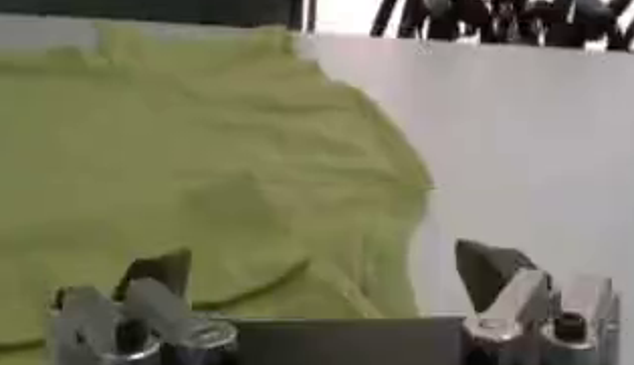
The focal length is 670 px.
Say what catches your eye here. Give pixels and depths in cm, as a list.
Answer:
- T-shirt (5,192): 32.5 cm

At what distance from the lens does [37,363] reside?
0.785 ft

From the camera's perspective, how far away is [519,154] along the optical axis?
1.273 ft

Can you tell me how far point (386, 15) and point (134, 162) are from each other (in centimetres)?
104.8

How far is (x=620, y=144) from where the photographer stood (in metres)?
0.406

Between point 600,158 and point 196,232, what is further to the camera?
point 600,158

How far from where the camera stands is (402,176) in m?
0.353

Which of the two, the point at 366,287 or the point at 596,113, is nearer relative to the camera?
the point at 366,287

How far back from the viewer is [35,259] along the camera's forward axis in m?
0.286

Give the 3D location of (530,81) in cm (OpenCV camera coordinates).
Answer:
(15.5, -7.4, 48.3)

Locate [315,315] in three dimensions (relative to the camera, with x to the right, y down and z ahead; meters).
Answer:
(-0.001, 0.051, 0.265)

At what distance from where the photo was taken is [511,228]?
32.4 centimetres

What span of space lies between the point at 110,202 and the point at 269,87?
0.512 ft

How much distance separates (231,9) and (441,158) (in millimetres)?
1048

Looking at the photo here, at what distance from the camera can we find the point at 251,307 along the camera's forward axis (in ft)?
0.887

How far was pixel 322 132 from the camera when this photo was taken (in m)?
0.394

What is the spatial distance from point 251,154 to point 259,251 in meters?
0.086

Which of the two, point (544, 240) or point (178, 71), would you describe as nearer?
point (544, 240)
